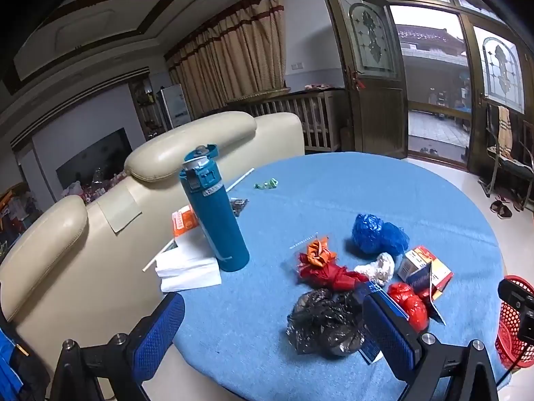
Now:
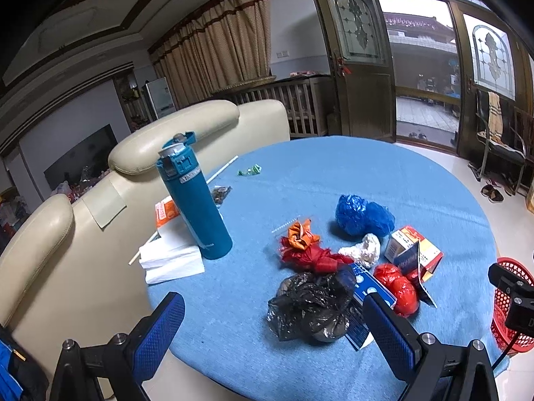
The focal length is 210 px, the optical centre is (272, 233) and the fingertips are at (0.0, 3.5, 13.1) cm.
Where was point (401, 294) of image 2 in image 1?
[413, 311]
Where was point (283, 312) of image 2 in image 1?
[302, 326]
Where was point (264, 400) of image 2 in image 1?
out of view
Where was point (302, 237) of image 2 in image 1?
[320, 254]
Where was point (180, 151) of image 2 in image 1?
[204, 164]
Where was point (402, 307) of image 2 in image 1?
[413, 324]
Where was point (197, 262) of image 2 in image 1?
[214, 274]
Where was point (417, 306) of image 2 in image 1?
[427, 323]
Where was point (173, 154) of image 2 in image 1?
[197, 167]
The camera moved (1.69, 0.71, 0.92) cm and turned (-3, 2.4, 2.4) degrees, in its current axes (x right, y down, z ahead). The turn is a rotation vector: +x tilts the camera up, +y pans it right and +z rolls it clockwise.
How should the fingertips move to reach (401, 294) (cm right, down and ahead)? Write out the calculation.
Same point in image 1: (413, 311)
Lens distortion: too large to triangulate
Estimated depth ~ 19.9 cm
Right of the camera ~ 14.7 cm
Down from the camera ~ 6.9 cm
From the fingertips = (right, down, depth) - fingertips = (14.7, 6.9, 19.9) - (0.0, 3.5, 13.1) = (14.7, 3.4, 6.8) cm
Between the fingers? no
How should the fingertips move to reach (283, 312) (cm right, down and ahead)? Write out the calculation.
Same point in image 1: (302, 326)
Lens distortion: too large to triangulate
Estimated depth ~ 21.8 cm
Right of the camera ~ 1.3 cm
Down from the camera ~ 8.5 cm
From the fingertips = (right, down, depth) - fingertips = (1.3, 8.5, 21.8) - (0.0, 3.5, 13.1) = (1.3, 5.0, 8.7) cm
Between the fingers? no
